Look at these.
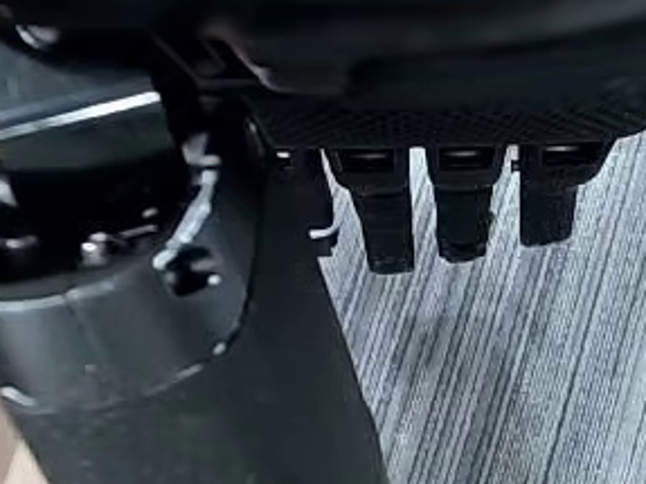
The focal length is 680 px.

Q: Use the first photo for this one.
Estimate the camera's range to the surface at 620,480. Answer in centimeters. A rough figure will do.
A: 52
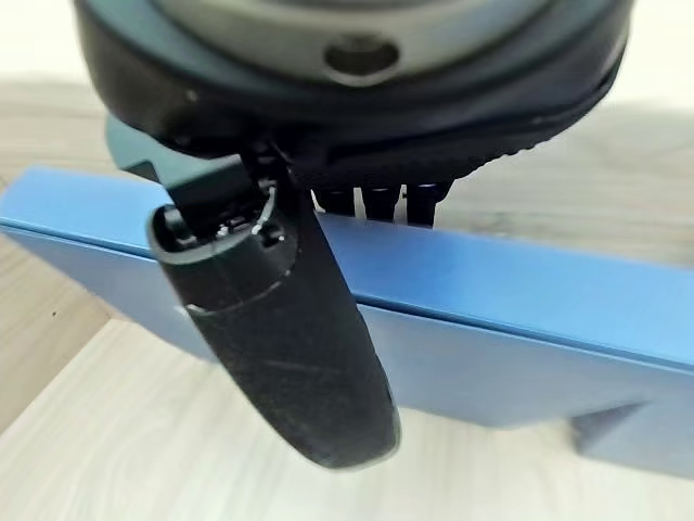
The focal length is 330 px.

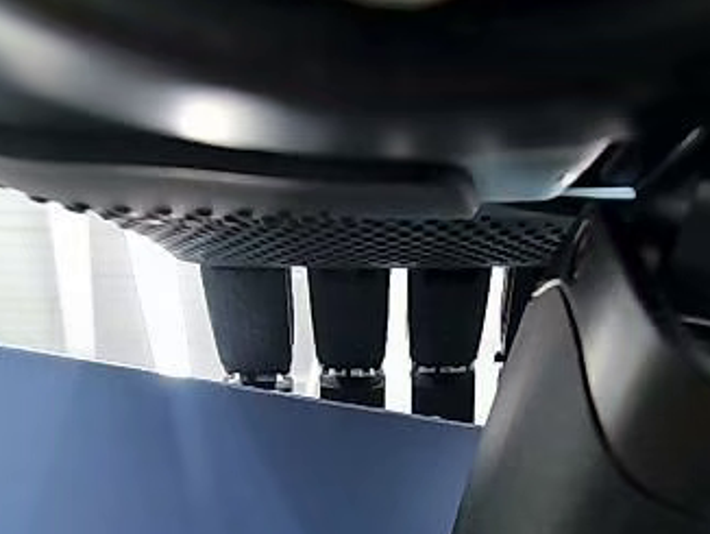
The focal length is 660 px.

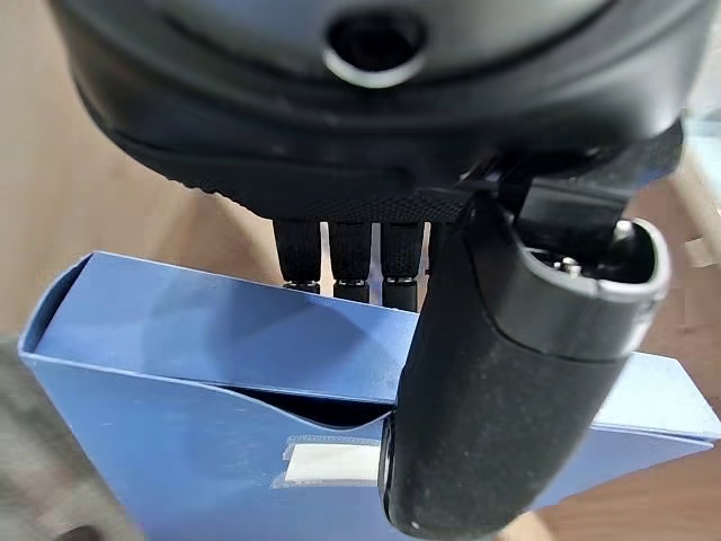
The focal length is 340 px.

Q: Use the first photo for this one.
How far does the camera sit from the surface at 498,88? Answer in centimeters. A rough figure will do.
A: 6
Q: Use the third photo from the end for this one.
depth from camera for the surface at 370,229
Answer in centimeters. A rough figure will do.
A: 11
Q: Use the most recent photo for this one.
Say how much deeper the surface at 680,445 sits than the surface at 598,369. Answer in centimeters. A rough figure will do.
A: 9
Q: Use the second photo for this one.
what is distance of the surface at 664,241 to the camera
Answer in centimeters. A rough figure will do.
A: 17
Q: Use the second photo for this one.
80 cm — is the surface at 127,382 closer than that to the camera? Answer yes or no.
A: Yes.
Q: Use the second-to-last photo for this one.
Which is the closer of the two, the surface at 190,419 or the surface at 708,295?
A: surface at 708,295
